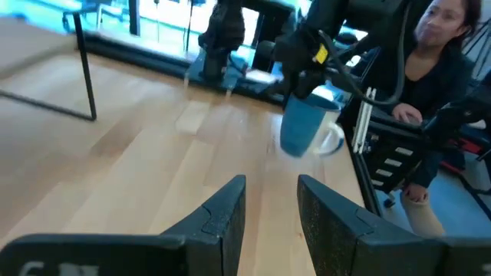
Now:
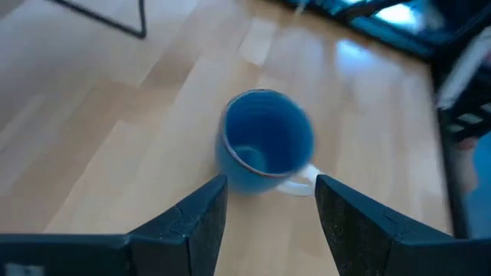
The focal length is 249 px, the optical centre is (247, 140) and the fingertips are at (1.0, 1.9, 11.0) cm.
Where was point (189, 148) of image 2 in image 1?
[124, 199]
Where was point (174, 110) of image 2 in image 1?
[114, 171]
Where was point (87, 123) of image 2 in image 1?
[27, 185]
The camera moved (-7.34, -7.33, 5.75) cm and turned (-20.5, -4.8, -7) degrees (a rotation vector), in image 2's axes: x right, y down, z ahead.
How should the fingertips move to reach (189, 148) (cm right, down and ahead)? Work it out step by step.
In image 1: (124, 199)
Lens distortion: small
With the camera's turn undone = (124, 199) rotated by (20.5, 4.8, 7) degrees = (149, 95)
Parallax in y = 95 - 148 = -53 px
Pixels from centre = 95 - 140 = -45 px
Depth = (focal length * move down - pixels from centre * move ahead) / parallax = (249 * (-7.33) - (-45) * 5.75) / (-53) = (-1825.17 - (-258.75)) / (-53) = -1566.42 / (-53) = 29.6 cm
Right of the camera = (x - centre x) * depth / focal length = (189 - 247) * 29.6 / 249 = -6.9 cm
Down from the camera = (y - centre y) * depth / focal length = (148 - 140) * 29.6 / 249 = 1.0 cm
Offset = (right, down, depth) - fingertips = (-6.9, 1.0, 29.6) - (1.0, 1.9, 11.0) = (-7.9, -0.9, 18.6) cm
Between the fingers? no
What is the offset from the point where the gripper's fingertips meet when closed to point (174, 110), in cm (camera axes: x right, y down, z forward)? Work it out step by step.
In image 1: (114, 171)
Lens distortion: small
With the camera's turn undone = (114, 171) rotated by (20.5, 4.8, 7) degrees = (139, 66)
Parallax in y = 66 - 110 = -44 px
Pixels from centre = 66 - 140 = -74 px
Depth = (focal length * move down - pixels from centre * move ahead) / parallax = (249 * (-7.33) - (-74) * 5.75) / (-44) = (-1825.17 - (-425.5)) / (-44) = -1399.67 / (-44) = 31.8 cm
Right of the camera = (x - centre x) * depth / focal length = (174 - 247) * 31.8 / 249 = -9.3 cm
Down from the camera = (y - centre y) * depth / focal length = (110 - 140) * 31.8 / 249 = -3.8 cm
Offset = (right, down, depth) - fingertips = (-9.3, -3.8, 31.8) - (1.0, 1.9, 11.0) = (-10.3, -5.7, 20.8) cm
Between the fingers? no
